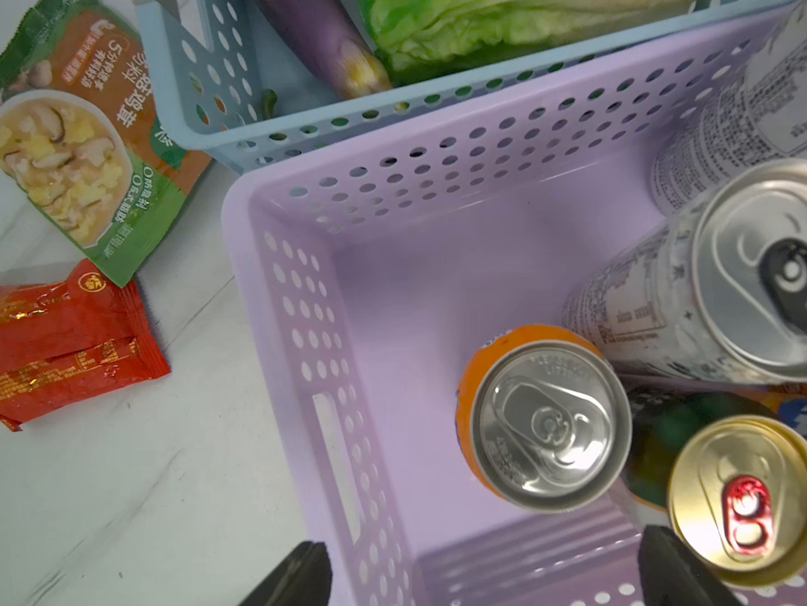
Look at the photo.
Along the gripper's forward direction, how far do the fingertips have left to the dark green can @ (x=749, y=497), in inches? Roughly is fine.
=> 1 in along the approach axis.
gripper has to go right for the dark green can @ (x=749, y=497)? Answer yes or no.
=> Yes.
